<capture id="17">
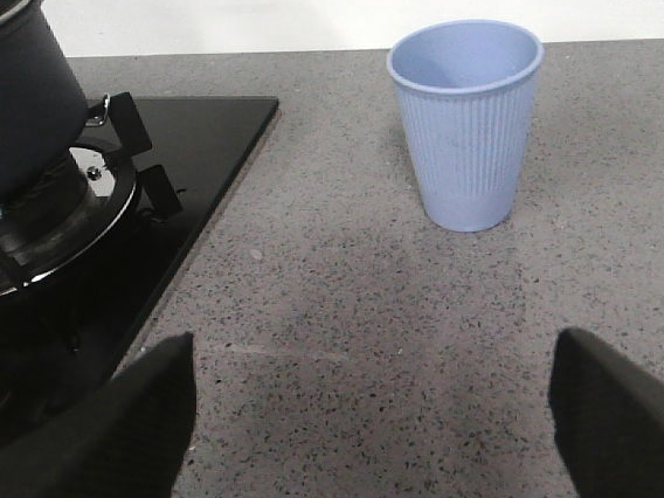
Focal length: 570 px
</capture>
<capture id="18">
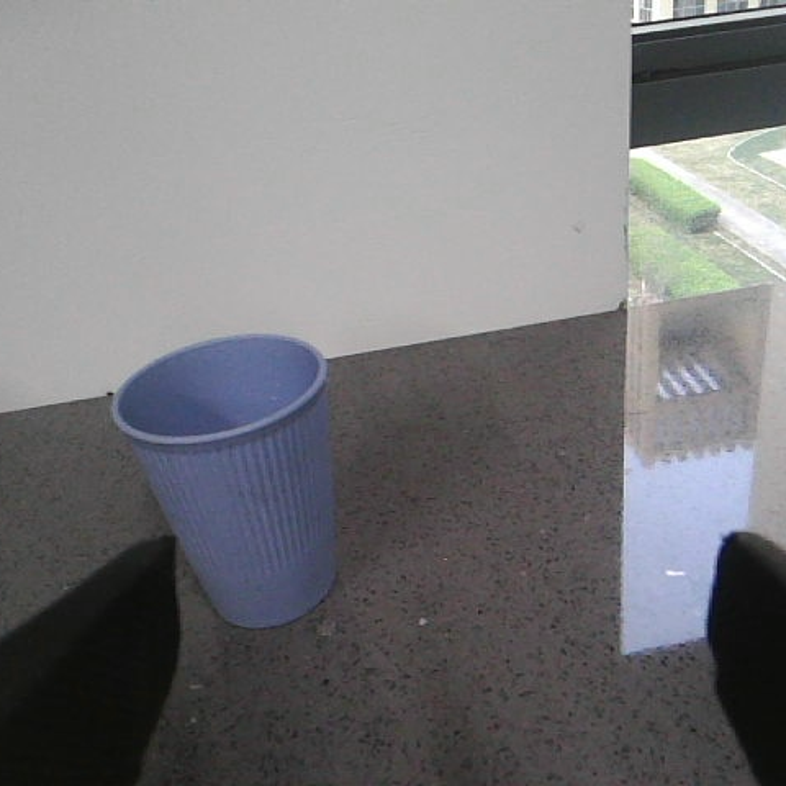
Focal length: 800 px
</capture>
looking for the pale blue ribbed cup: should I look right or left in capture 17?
right
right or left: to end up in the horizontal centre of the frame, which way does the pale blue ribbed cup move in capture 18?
right
